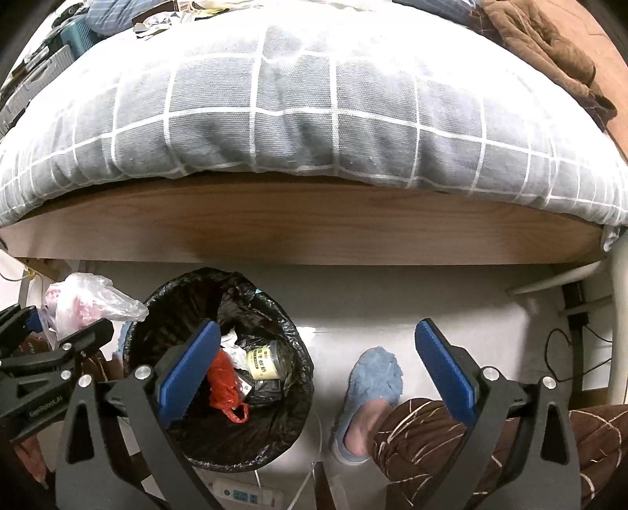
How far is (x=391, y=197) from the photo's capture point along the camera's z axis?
0.617 ft

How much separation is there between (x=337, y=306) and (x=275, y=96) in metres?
0.488

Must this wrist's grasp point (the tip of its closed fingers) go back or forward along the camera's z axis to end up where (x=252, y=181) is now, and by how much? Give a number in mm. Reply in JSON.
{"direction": "forward", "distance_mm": 41}

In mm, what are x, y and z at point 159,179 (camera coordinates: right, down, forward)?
(-134, -65, 163)

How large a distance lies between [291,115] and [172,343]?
39.6 cm

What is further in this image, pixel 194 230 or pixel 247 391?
pixel 247 391

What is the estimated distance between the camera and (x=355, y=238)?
0.256m

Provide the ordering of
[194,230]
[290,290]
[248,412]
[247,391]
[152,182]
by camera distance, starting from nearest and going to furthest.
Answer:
[152,182], [194,230], [248,412], [247,391], [290,290]

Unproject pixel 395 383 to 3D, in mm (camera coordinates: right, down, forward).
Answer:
(161, 272, 450)

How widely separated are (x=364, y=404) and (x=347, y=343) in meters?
0.146

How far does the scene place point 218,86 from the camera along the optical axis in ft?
0.313

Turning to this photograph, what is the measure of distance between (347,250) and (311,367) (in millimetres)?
147

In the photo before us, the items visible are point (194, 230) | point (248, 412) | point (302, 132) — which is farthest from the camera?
point (248, 412)

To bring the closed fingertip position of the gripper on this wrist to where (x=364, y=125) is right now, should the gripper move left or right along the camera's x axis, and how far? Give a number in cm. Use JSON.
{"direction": "right", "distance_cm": 2.2}

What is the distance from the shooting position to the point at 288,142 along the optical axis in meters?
0.118

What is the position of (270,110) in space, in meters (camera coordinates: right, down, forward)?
(-0.025, -0.075, 0.106)

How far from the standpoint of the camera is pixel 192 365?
0.077m

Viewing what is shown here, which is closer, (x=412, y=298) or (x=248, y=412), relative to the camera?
(x=248, y=412)

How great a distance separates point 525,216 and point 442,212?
127 millimetres

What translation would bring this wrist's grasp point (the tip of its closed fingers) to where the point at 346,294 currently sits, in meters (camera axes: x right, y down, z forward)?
(0.061, 0.052, 0.428)

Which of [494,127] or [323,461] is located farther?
[323,461]

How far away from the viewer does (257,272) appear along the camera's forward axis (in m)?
0.564

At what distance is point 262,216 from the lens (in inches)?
8.41

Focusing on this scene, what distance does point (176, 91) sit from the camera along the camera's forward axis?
9.1 centimetres

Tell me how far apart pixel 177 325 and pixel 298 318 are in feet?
0.885

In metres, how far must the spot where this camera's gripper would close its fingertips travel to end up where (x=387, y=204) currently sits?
0.120

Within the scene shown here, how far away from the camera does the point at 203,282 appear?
305 mm
